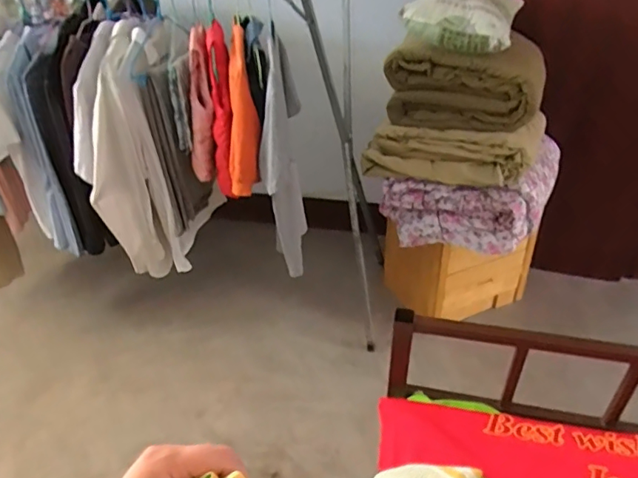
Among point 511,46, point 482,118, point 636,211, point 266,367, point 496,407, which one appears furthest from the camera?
point 636,211

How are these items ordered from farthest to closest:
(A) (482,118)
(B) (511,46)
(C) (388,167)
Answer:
(C) (388,167), (A) (482,118), (B) (511,46)

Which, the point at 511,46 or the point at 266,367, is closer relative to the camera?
the point at 511,46

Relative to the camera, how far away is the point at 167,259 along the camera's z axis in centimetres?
170.8

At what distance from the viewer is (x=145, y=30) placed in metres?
1.510

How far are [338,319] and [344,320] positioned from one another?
26mm

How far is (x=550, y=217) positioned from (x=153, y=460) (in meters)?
2.470

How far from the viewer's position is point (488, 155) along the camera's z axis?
161.4 cm

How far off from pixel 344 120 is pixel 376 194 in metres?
0.399

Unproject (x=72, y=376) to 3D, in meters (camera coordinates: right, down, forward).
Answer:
(-0.906, 0.508, 1.923)

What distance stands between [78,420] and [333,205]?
140.2cm

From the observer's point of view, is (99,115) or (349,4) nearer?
(99,115)

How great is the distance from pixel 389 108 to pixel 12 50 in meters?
1.091

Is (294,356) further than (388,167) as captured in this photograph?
Yes

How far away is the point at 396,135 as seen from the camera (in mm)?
1701

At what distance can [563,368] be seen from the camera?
180.5 cm

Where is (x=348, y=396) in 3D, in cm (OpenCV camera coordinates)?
(10.4, 55.7, 185.1)

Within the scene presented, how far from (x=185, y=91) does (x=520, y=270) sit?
4.923 ft

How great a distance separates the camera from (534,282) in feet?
8.049

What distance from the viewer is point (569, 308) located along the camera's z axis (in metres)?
2.436

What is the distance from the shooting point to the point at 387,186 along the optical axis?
1.758 metres

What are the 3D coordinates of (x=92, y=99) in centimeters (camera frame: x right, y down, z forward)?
(-61.2, -37.7, 141.3)

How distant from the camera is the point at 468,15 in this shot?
55.84 inches
